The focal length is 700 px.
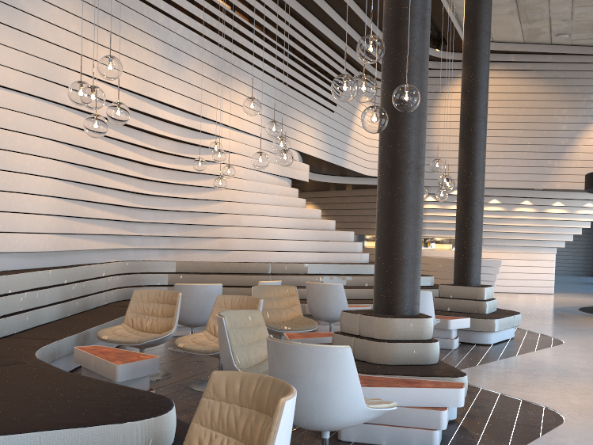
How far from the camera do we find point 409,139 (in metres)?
5.46

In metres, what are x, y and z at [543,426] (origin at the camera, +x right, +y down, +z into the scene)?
(1.78, 1.46, 4.89)

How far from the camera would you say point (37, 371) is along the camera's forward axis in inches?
142

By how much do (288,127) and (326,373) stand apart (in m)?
9.22

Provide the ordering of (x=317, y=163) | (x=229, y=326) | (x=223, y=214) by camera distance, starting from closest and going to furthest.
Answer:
(x=229, y=326) < (x=223, y=214) < (x=317, y=163)

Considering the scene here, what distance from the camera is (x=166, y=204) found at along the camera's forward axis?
966cm

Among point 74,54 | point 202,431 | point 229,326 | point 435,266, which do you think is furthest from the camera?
point 435,266

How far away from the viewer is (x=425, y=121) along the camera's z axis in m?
5.56

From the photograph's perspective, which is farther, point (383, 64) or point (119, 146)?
point (119, 146)

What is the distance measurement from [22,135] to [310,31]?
8.11 m

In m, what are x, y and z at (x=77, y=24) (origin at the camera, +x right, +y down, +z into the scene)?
(-2.17, -1.96, 7.13)

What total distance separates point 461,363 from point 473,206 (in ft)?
9.26

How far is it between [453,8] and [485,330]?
8331 millimetres

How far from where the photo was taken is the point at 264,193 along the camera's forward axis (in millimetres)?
11214

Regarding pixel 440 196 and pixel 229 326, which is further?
pixel 440 196

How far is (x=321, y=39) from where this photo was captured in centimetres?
1401

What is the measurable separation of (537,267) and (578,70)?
5.13m

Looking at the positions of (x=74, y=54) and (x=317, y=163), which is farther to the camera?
(x=317, y=163)

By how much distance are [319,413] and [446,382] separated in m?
1.39

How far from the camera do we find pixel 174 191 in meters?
9.67

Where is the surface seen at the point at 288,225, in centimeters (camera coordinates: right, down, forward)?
(-12, 5, 1115)

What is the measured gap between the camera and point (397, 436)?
4289 millimetres

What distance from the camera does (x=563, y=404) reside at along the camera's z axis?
5574mm
